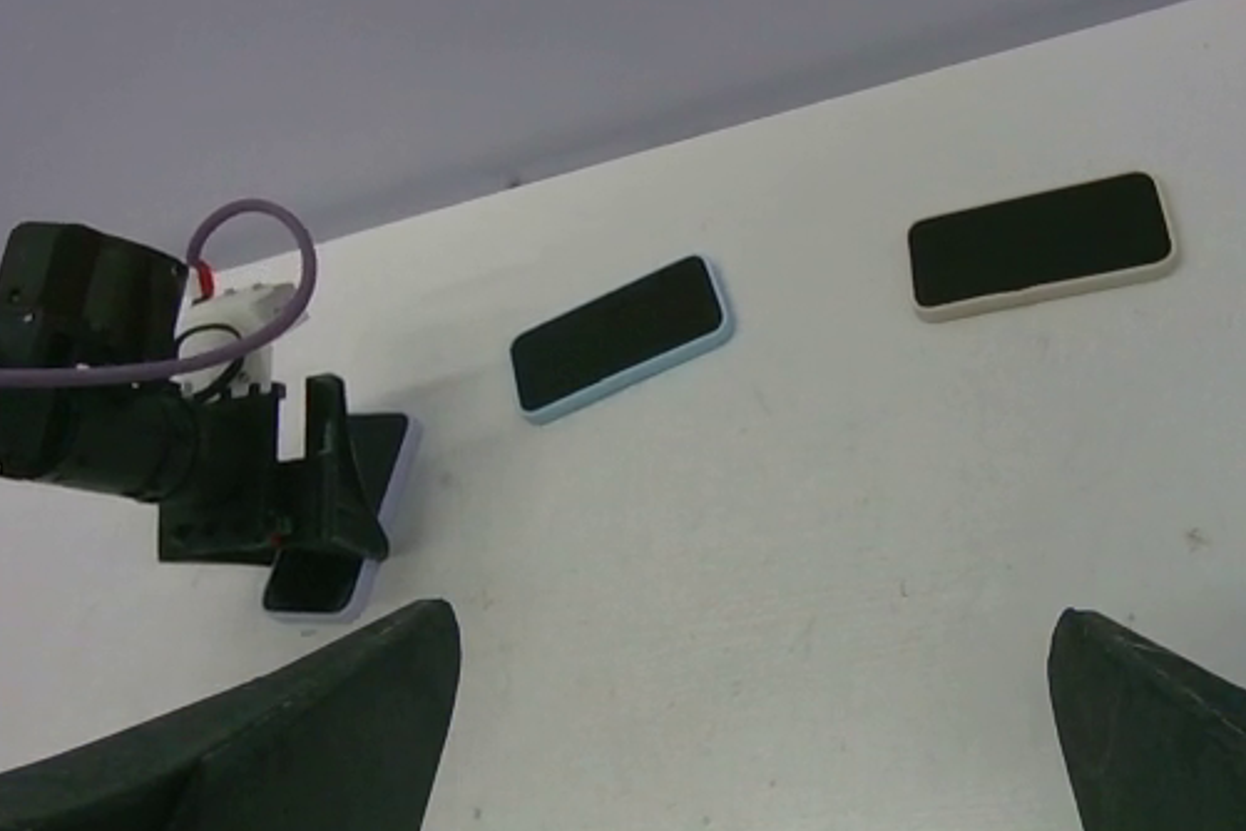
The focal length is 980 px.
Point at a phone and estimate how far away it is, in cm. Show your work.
Position in the image: (1095, 235)
Opposite edges: (913, 271), (1170, 220)
Apparent span = sqrt((1170 - 913)^2 + (271 - 220)^2) = 262 px
Physical span ≈ 14.6 cm
Depth = focal length * physical span / apparent span = 980 * 14.6 / 262 = 54.6 cm
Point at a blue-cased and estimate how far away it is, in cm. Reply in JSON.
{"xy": [719, 334], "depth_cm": 61.4}
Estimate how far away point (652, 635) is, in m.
0.54
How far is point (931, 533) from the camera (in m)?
0.52
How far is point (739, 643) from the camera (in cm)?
52.0
